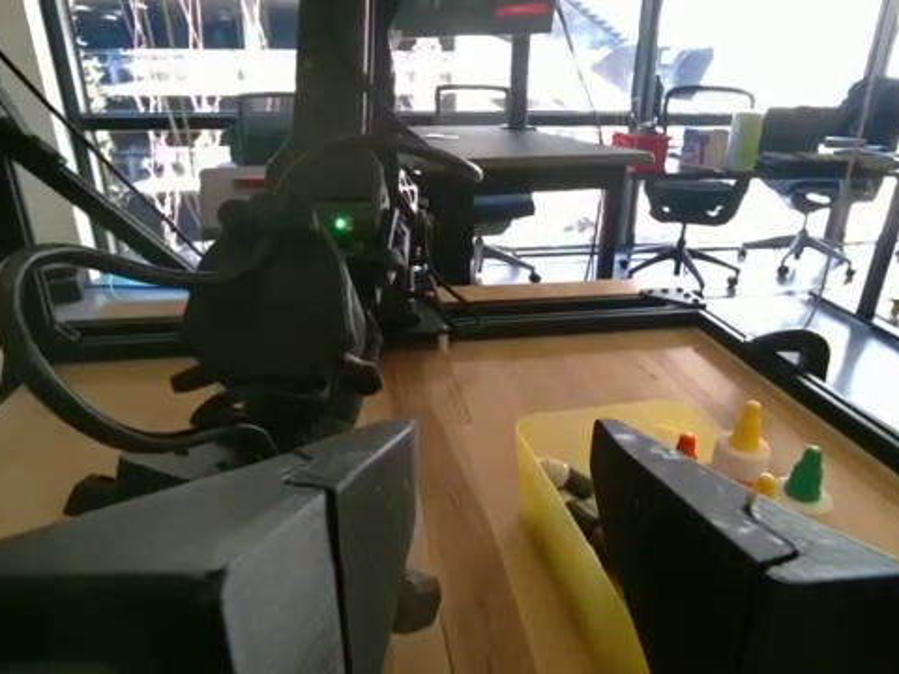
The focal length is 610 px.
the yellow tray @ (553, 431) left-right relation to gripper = right
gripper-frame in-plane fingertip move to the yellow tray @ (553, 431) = right: 5.6 cm, down: 14.9 cm
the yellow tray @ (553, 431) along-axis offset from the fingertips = 27.1 cm
